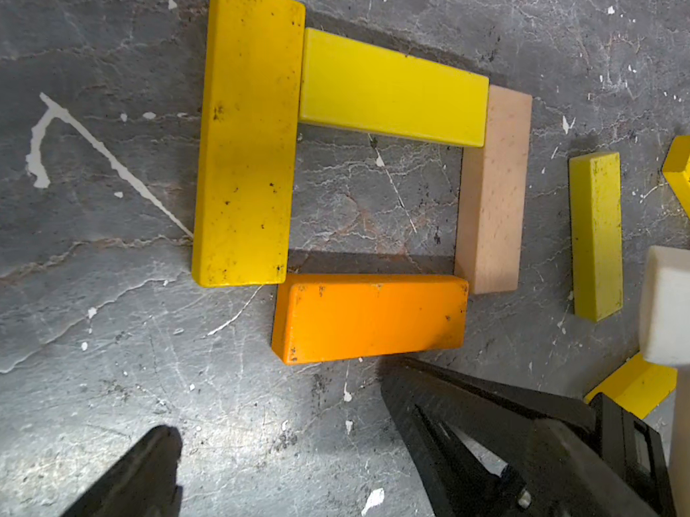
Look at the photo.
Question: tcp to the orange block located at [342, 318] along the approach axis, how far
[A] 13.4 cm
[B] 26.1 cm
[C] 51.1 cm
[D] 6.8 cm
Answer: D

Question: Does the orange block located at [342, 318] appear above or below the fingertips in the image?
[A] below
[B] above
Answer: B

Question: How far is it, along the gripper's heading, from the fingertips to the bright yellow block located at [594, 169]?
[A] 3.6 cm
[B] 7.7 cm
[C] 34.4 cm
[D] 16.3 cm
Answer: D

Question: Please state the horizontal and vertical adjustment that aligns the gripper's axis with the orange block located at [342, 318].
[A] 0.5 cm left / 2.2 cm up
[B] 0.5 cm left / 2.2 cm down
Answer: B

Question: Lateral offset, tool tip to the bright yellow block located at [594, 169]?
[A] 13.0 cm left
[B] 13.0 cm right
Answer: B

